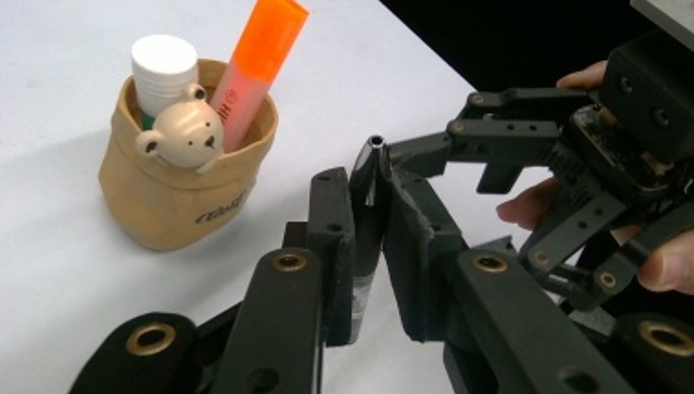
Prompt: I need to know which of the surface at (370, 374) and the surface at (26, 347) is farther from the camera. Use a full sentence.
Response: Ranking the surface at (370, 374) and the surface at (26, 347) by depth, the farther comes out as the surface at (370, 374).

Prompt: Guess how far the surface at (665, 272) is from the lens. [metres] Use a full sentence.
Response: From the viewpoint of this photo, the surface at (665, 272) is 0.155 meters away.

Prompt: For the surface at (396, 195) and the surface at (464, 215), which is farther from the camera? Use a full sentence.
Response: Of the surface at (396, 195) and the surface at (464, 215), the one sitting further away is the surface at (464, 215).

